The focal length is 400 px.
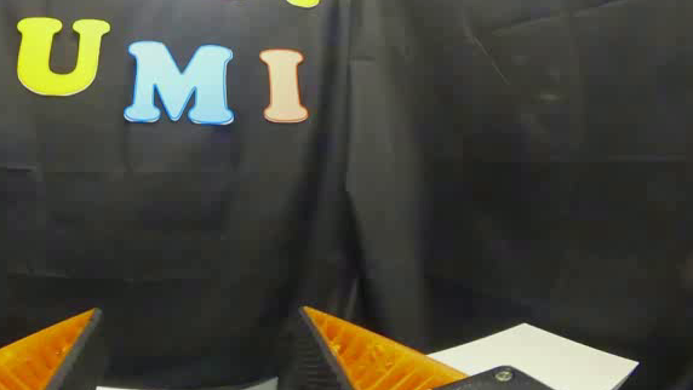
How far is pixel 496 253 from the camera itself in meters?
0.97

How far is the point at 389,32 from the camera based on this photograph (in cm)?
140.1

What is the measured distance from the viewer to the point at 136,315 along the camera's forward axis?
1.03 m

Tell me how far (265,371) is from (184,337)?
0.34 metres

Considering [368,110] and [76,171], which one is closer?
[76,171]

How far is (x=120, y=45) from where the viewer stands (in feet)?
3.50

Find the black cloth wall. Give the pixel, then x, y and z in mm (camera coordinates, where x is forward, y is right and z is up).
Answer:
(153, 218), at (1078, -566, -92)

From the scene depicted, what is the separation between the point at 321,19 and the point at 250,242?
1027mm

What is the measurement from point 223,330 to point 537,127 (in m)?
1.13

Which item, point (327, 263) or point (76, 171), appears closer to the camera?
point (76, 171)

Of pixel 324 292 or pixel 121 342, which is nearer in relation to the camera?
pixel 121 342

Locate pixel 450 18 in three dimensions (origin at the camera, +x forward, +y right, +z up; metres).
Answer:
(1.142, 0.376, 0.614)

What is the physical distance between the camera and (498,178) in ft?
3.26

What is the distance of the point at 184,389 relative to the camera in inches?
44.01

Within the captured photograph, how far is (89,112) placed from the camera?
1.00 metres

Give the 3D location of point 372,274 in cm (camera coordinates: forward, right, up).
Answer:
(120.6, 9.0, -27.6)

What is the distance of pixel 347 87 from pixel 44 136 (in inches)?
42.15

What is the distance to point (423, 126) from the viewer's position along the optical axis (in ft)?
4.05
